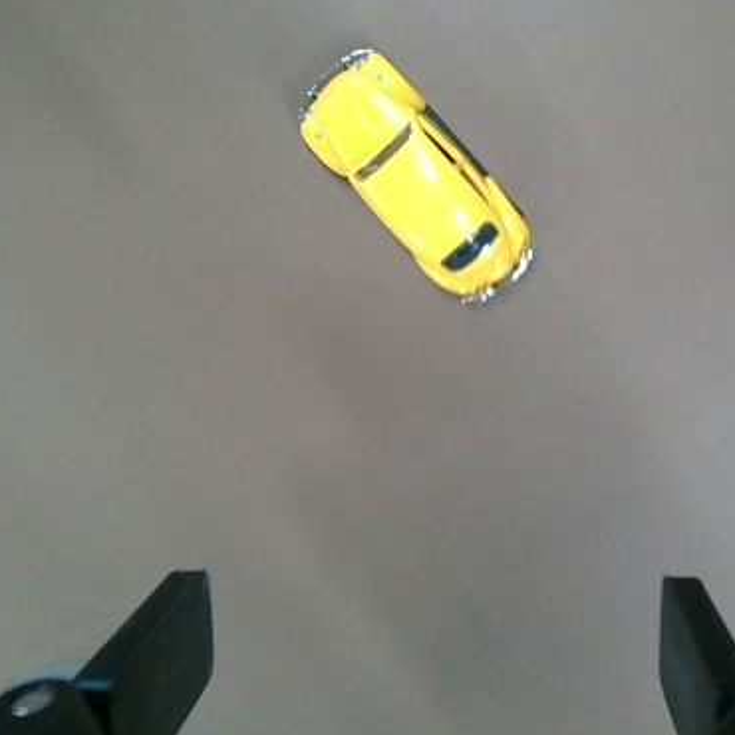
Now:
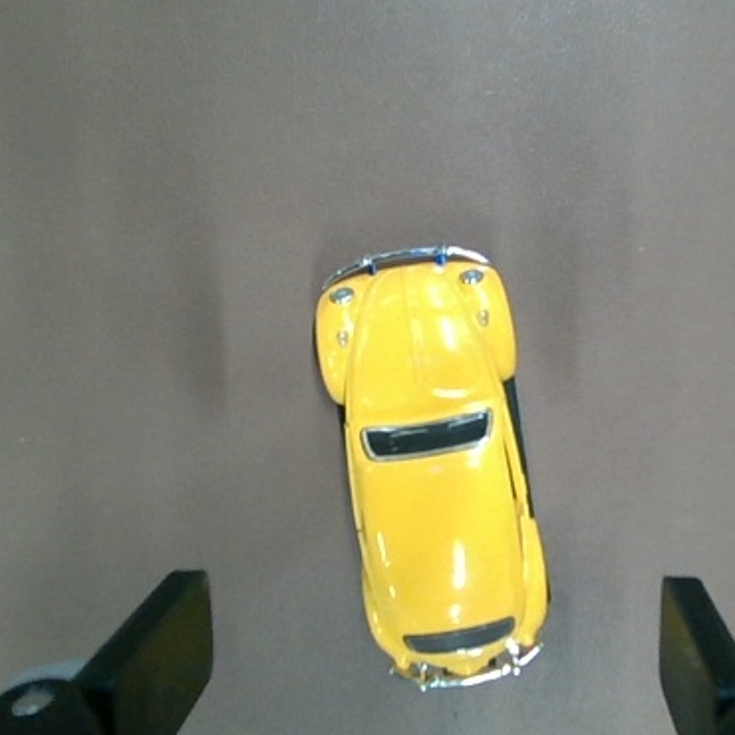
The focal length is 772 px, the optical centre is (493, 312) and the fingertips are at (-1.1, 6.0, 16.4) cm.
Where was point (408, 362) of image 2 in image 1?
[355, 125]
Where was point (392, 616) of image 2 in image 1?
[429, 257]
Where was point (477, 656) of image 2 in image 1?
[494, 257]
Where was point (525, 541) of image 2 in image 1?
[477, 181]
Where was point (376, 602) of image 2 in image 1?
[417, 255]
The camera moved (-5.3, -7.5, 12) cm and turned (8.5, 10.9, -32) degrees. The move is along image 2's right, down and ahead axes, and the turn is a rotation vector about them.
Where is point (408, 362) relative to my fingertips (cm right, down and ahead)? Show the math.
Same point in image 1: (355, 125)
Lens distortion: small
Without the rotation = (355, 125) rotated by (-8.5, -10.9, 32) degrees = (304, 148)
Parallax in y = 148 - 362 = -214 px
Pixels from centre = 148 - 312 = -164 px
Depth = (focal length * move down - pixels from centre * move ahead) / parallax = (772 * (-7.5) - (-164) * 12) / (-214) = (-5790 - (-1968)) / (-214) = -3822 / (-214) = 17.9 cm
Right of the camera = (x - centre x) * depth / focal length = (408 - 493) * 17.9 / 772 = -2.0 cm
Down from the camera = (y - centre y) * depth / focal length = (362 - 312) * 17.9 / 772 = 1.2 cm
From the fingertips = (right, down, depth) - fingertips = (-2.0, 1.2, 17.9) - (-1.1, 6.0, 16.4) = (-0.9, -4.8, 1.5) cm
Would closing now pinch that exact spot? no
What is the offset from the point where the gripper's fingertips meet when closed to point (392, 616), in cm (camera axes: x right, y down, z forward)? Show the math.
Same point in image 1: (429, 257)
Lens distortion: small
Without the rotation = (429, 257) rotated by (-8.5, -10.9, 32) degrees = (294, 299)
Parallax in y = 299 - 616 = -317 px
Pixels from centre = 299 - 312 = -13 px
Depth = (focal length * move down - pixels from centre * move ahead) / parallax = (772 * (-7.5) - (-13) * 12) / (-317) = (-5790 - (-156)) / (-317) = -5634 / (-317) = 17.8 cm
Right of the camera = (x - centre x) * depth / focal length = (392 - 493) * 17.8 / 772 = -2.3 cm
Down from the camera = (y - centre y) * depth / focal length = (616 - 312) * 17.8 / 772 = 7.0 cm
From the fingertips = (right, down, depth) - fingertips = (-2.3, 7.0, 17.8) - (-1.1, 6.0, 16.4) = (-1.2, 1.0, 1.4) cm
Would closing now pinch that exact spot? maybe
